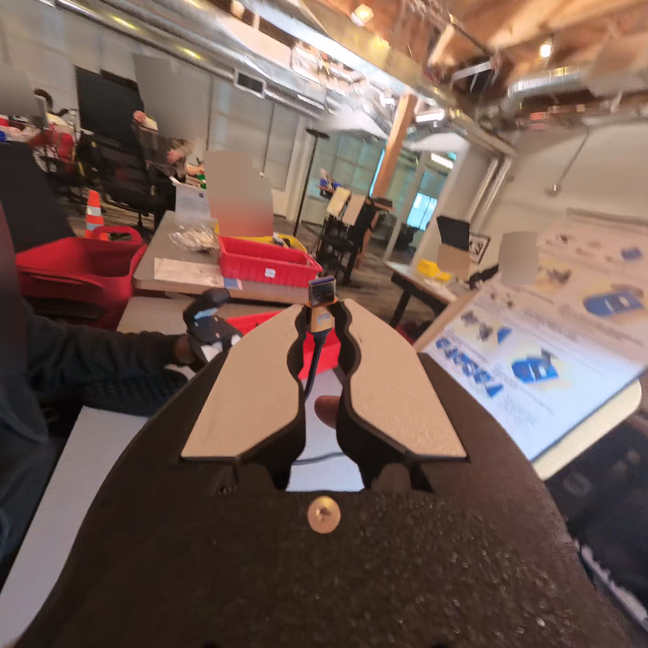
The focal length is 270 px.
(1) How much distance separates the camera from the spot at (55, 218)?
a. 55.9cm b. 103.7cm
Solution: b.
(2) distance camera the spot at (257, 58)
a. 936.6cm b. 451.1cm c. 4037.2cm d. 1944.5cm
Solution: b.
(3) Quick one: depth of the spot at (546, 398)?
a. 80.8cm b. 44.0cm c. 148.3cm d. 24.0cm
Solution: b.
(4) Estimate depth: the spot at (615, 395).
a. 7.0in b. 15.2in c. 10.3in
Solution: b.
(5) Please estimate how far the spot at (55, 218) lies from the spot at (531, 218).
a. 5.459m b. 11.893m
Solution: a.
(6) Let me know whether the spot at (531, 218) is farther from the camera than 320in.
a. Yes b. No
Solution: b.
